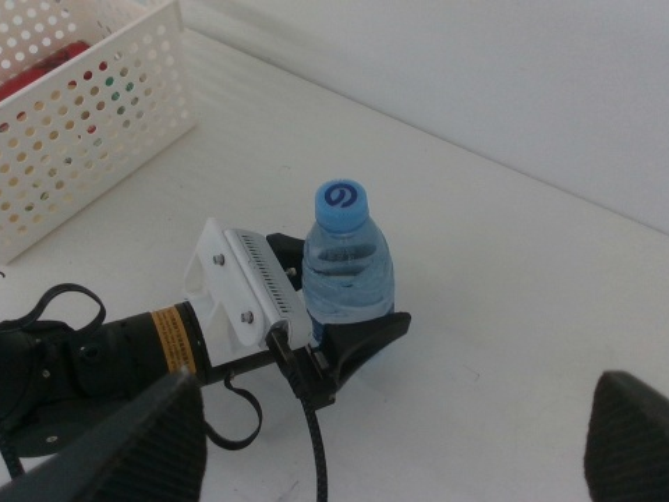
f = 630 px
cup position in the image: cup not visible
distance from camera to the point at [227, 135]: 66.4 centimetres
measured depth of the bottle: 39.1 centimetres
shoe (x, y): not found
